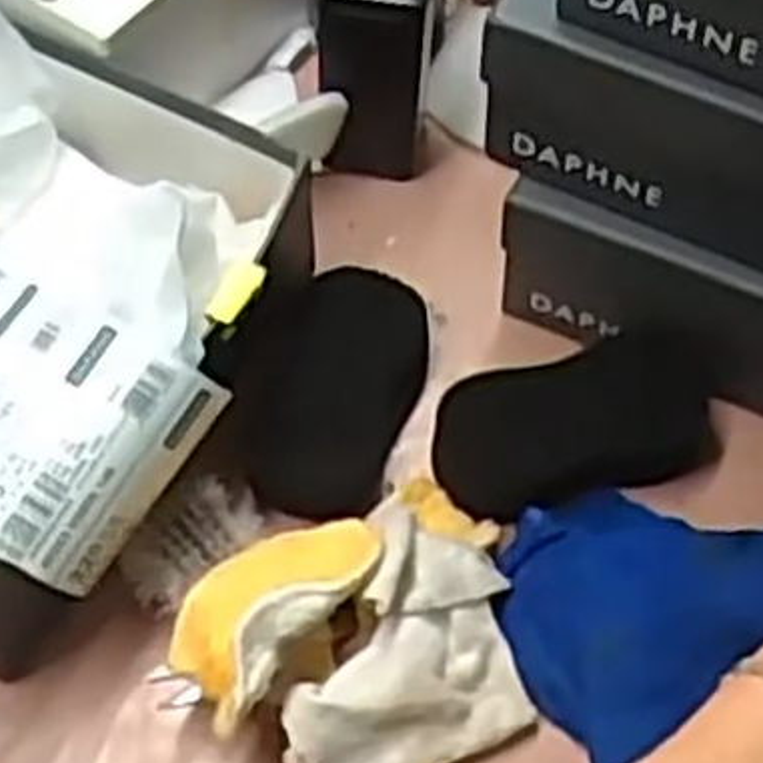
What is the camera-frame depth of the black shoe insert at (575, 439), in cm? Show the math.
Opposite edges: (432, 464), (711, 392)
Actual span across the line of sight ≈ 13.9 cm
Apparent span = √((711 - 432)² + (464 - 392)²) = 288 px
Focal length ≈ 1470 px
Depth = focal length · actual span / apparent span = 1470 · 13.9 / 288 = 70.9 cm
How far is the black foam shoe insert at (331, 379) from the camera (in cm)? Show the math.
Opposite edges: (331, 269), (331, 520)
Actual span across the line of sight ≈ 12.3 cm
Apparent span = 520 - 269 = 251 px
Depth = focal length · actual span / apparent span = 1470 · 12.3 / 251 = 72.0 cm
